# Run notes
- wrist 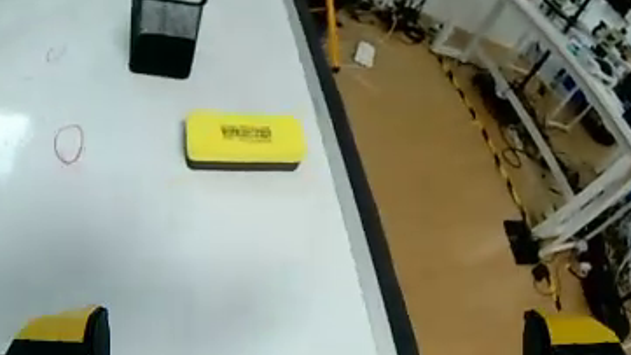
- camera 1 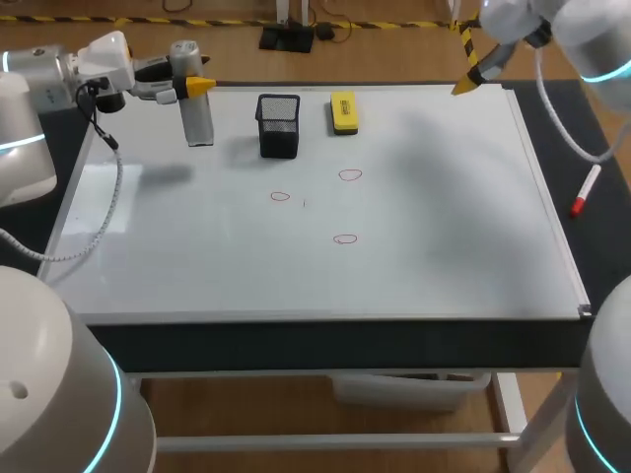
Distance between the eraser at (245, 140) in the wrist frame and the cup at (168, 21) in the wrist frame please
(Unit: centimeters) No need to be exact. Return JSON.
{"estimate_cm": 14}

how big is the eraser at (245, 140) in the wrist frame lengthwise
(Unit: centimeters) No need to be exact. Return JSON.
{"estimate_cm": 11}

